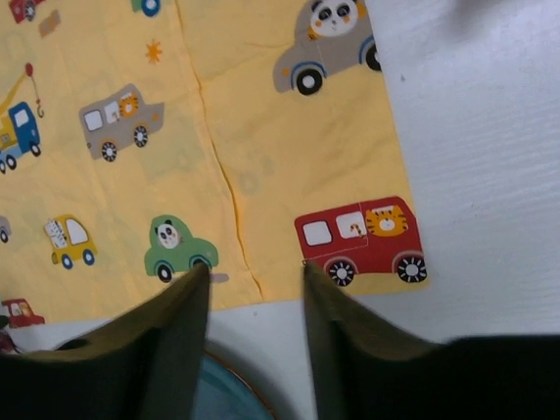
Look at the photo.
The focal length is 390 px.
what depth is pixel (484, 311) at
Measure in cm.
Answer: Approximately 23.1 cm
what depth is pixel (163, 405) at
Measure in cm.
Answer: Approximately 7.9 cm
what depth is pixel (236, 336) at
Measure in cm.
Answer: Approximately 32.7 cm
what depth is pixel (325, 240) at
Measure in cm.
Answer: Approximately 26.9 cm
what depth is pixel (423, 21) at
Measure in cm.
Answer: Approximately 21.7 cm
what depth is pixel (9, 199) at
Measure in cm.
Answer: Approximately 45.2 cm
